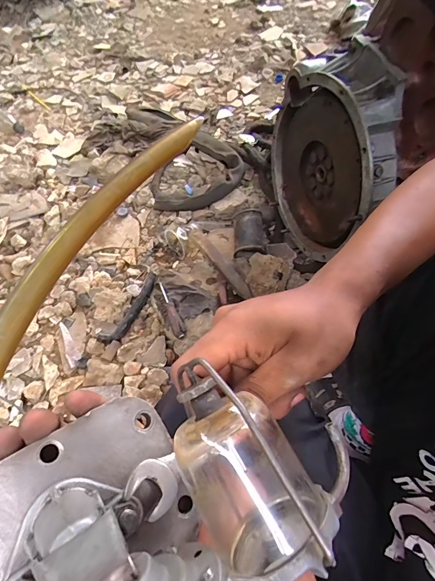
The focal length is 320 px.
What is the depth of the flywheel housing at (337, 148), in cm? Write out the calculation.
Edge pixels: (351, 40), (332, 257)
Real size ≈ 45.1 cm
Size in the image = √((351 − 332)² + (257 − 40)²) = 218 px
Distance from the camera = focal length × real size ÷ size in the image = 320 × 45.1 ÷ 218 = 66.2 cm
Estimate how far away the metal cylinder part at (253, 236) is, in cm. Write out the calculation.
Edge pixels: (248, 209), (248, 258)
Real size ≈ 13.4 cm
Size in the image = 258 − 209 = 49 px
Distance from the camera = focal length × real size ÷ size in the image = 320 × 13.4 ÷ 49 = 87.5 cm
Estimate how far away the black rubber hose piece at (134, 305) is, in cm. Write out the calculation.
Edge pixels: (156, 275), (100, 341)
Real size ≈ 21.8 cm
Size in the image = √((156 − 100)² + (341 − 275)²) = 87 px
Distance from the camera = focal length × real size ÷ size in the image = 320 × 21.8 ÷ 87 = 80.2 cm
